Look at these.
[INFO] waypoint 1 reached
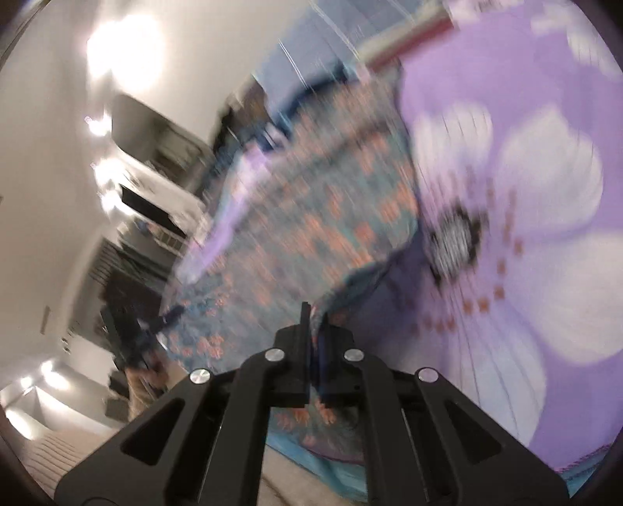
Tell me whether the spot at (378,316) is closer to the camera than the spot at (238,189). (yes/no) yes
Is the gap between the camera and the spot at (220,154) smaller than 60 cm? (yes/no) no
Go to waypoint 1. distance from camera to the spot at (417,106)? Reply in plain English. In camera coordinates, the spot at (417,106) has a depth of 20.4 cm.
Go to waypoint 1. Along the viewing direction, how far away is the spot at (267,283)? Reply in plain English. The picture puts the spot at (267,283) at a depth of 28.6 cm.
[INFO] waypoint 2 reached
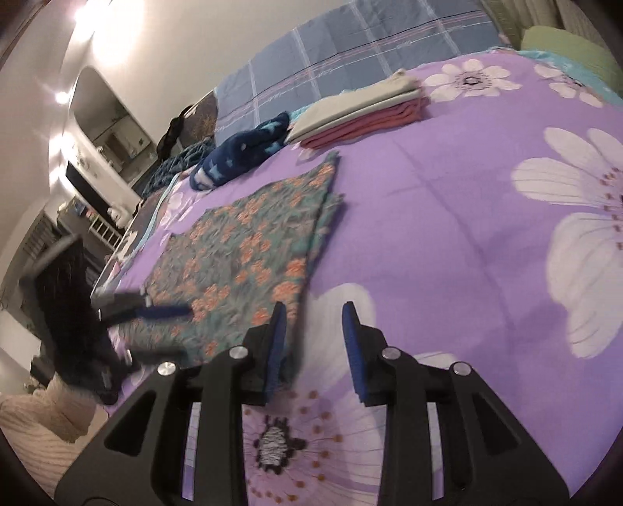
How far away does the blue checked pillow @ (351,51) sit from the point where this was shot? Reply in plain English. The blue checked pillow @ (351,51) appears at a camera distance of 74.4 cm.
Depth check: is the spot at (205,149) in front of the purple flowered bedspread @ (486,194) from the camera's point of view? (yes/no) no
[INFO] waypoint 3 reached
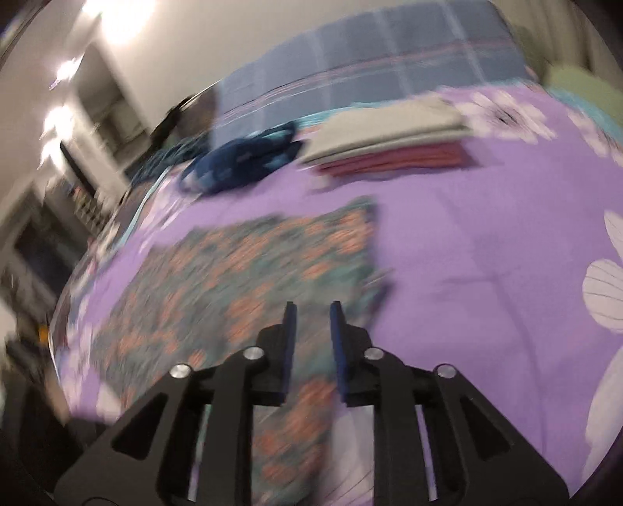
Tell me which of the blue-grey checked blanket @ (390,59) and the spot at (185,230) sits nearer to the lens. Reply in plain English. Between the blue-grey checked blanket @ (390,59) and the spot at (185,230), the one that comes first in depth is the spot at (185,230).
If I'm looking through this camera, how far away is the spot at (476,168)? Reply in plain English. Looking through the camera, the spot at (476,168) is about 21.1 cm away.
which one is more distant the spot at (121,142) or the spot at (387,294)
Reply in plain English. From the camera's viewpoint, the farther of the spot at (121,142) and the spot at (387,294) is the spot at (121,142).
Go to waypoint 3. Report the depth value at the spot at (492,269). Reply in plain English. The depth of the spot at (492,269) is 13.1 cm.
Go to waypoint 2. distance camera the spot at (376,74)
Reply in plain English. From where the picture was taken, the spot at (376,74) is about 74.0 cm away.
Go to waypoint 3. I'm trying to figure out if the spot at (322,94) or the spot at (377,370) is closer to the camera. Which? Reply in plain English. Between the spot at (322,94) and the spot at (377,370), the one closer to the camera is the spot at (377,370).
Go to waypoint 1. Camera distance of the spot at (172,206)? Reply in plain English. The camera is separated from the spot at (172,206) by 322.7 cm.
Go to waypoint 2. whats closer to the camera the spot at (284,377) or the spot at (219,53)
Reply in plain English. When the spot at (284,377) and the spot at (219,53) are compared by distance to the camera, the closer is the spot at (284,377).
